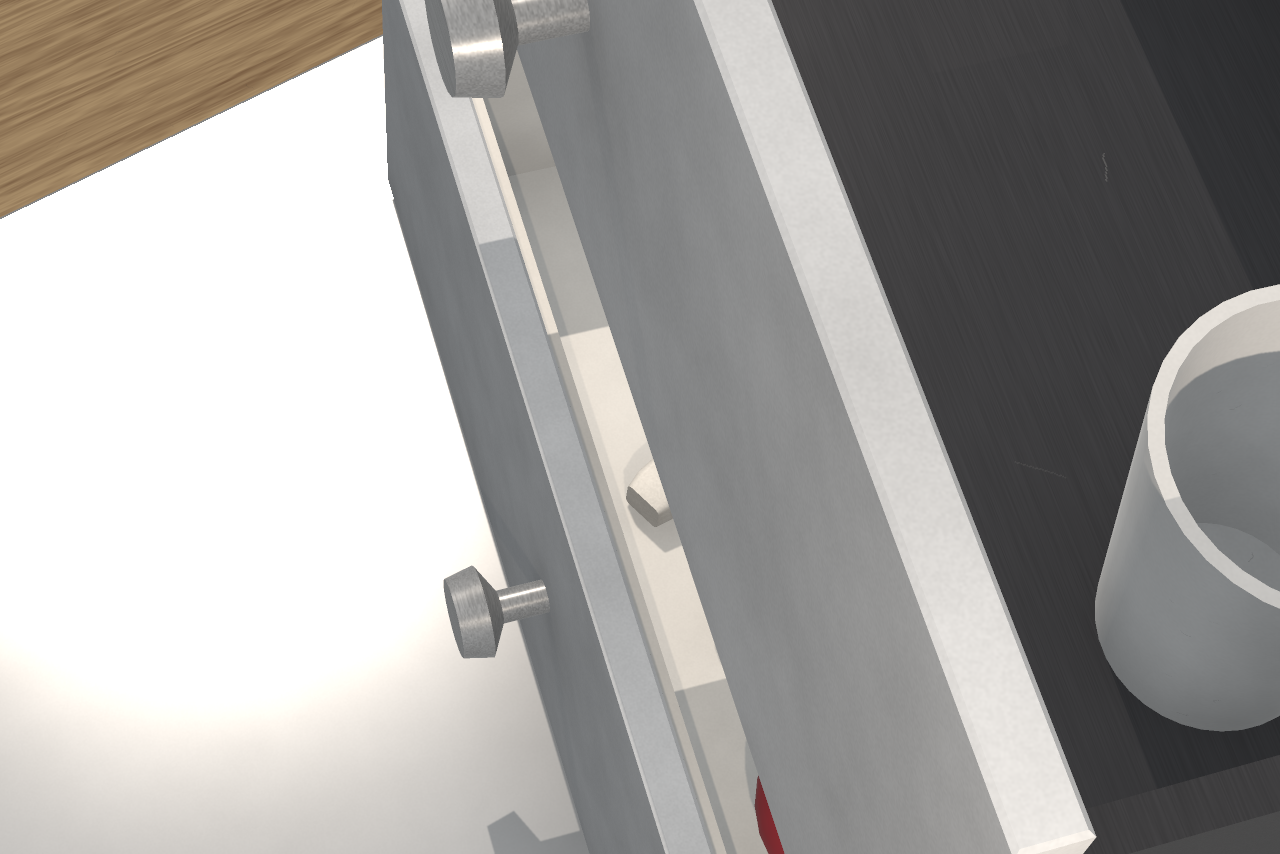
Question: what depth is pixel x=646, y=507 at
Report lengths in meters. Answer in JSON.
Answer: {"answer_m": 0.817}

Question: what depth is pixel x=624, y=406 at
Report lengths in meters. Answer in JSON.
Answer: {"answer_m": 0.844}

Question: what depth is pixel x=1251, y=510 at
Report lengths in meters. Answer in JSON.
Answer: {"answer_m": 0.498}

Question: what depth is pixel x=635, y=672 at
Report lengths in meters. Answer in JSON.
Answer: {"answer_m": 0.655}

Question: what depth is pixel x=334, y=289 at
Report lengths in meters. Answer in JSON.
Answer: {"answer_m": 0.865}

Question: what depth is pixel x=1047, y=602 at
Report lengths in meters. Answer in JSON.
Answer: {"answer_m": 0.499}

